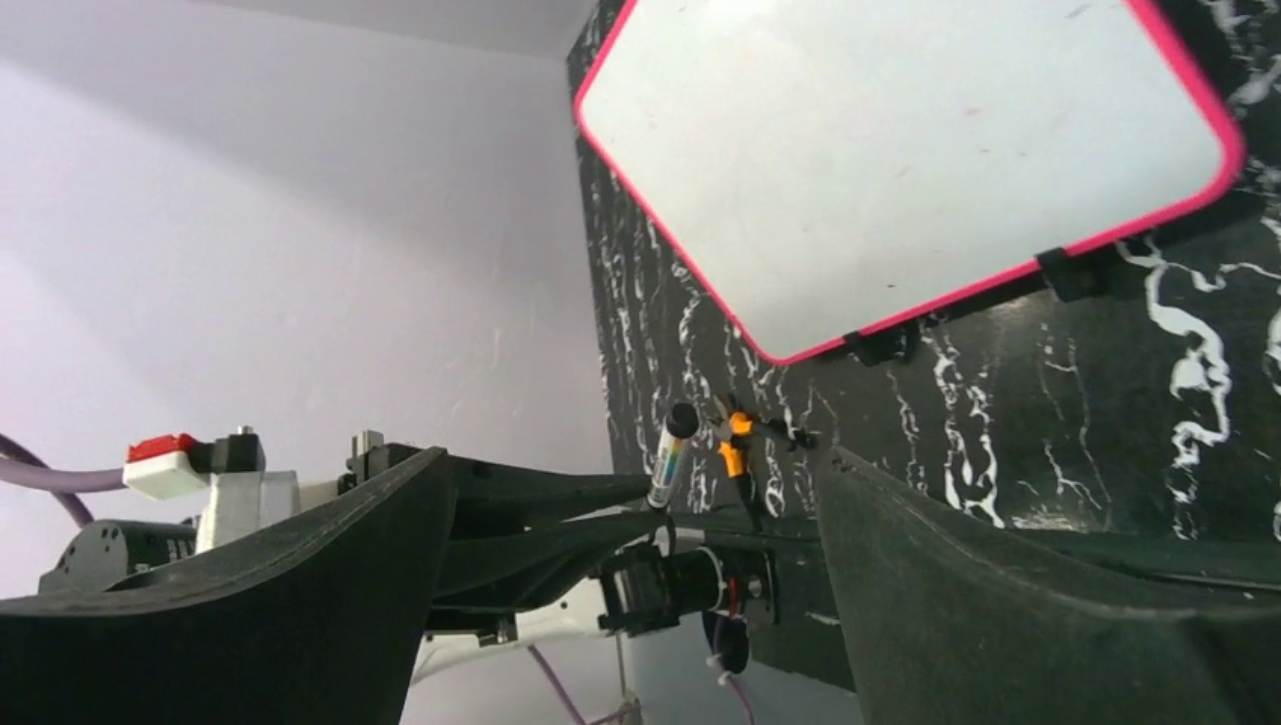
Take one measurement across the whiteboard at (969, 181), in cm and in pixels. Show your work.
Actual size ≈ 38.7 cm
Edge pixels: (621, 181), (1231, 181)
Apparent size = 1231 − 621 = 610 px
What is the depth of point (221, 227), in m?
0.83
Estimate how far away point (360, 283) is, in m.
0.89
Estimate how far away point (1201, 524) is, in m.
0.31
